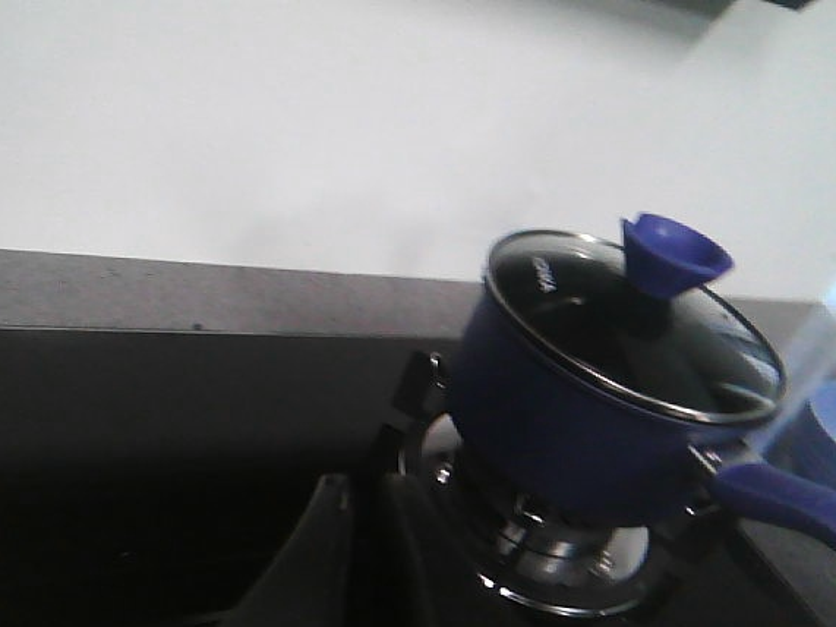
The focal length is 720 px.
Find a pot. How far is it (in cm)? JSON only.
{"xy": [609, 384], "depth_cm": 32.3}
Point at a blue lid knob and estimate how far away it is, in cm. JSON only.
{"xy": [671, 260], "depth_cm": 34.8}
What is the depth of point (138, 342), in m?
0.482
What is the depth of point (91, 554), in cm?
35.1
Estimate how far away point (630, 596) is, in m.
0.405
